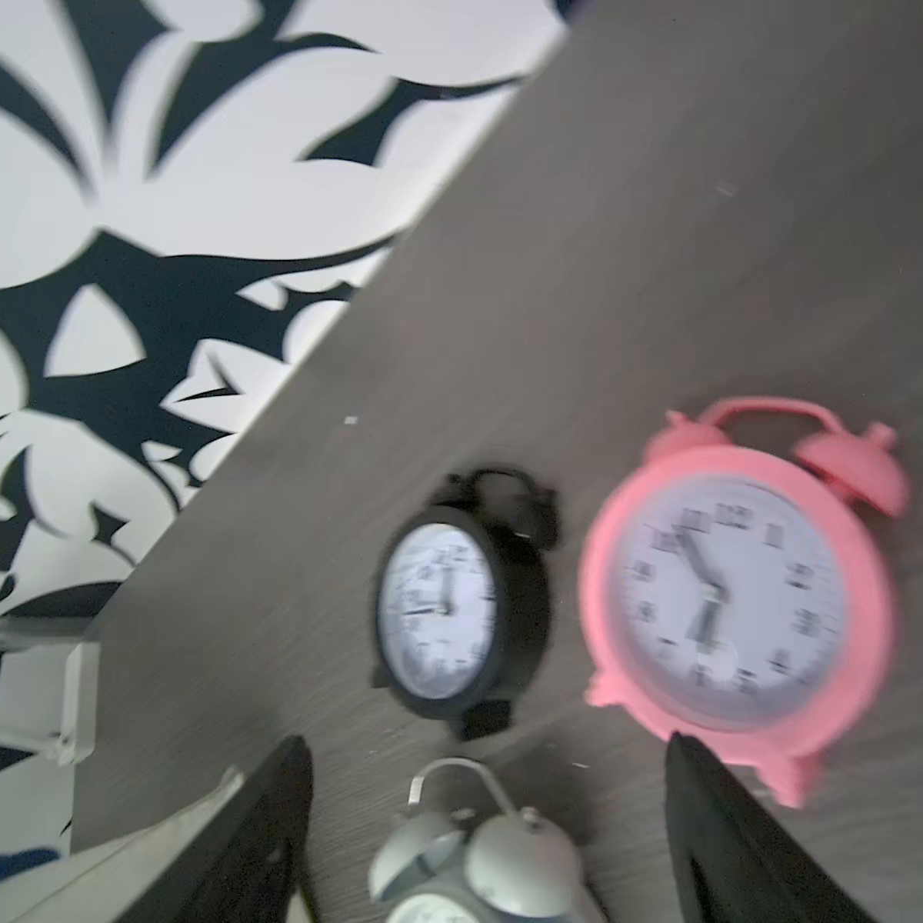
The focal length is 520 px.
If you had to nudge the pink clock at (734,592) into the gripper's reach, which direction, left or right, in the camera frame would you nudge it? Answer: left
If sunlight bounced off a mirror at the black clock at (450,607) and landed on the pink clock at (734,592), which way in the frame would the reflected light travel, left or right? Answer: right
